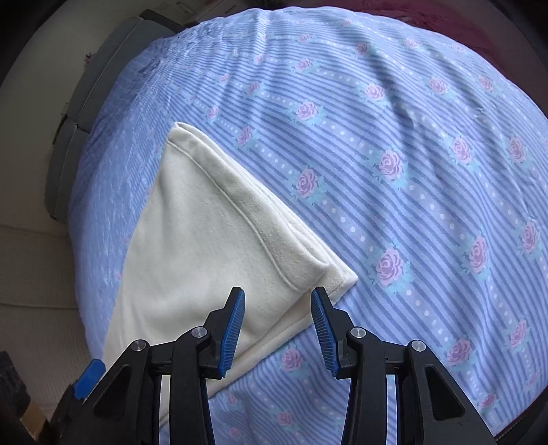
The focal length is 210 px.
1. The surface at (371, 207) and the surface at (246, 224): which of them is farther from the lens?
surface at (246, 224)
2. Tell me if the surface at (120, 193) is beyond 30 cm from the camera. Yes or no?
Yes
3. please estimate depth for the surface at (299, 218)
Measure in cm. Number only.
15.0
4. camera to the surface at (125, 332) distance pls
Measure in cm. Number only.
28.5
